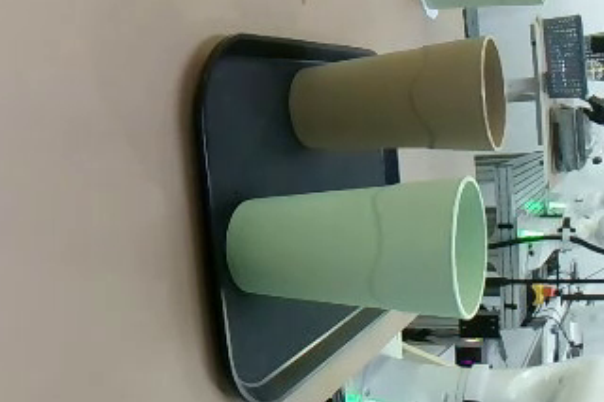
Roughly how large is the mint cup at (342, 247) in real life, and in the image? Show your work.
Real size: about 17.4 cm
Opposite edges: (227, 247), (487, 247)
Size in the image = 487 - 227 = 260 px
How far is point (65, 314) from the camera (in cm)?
32.4
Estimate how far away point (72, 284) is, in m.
0.330
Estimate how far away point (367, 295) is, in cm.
41.2
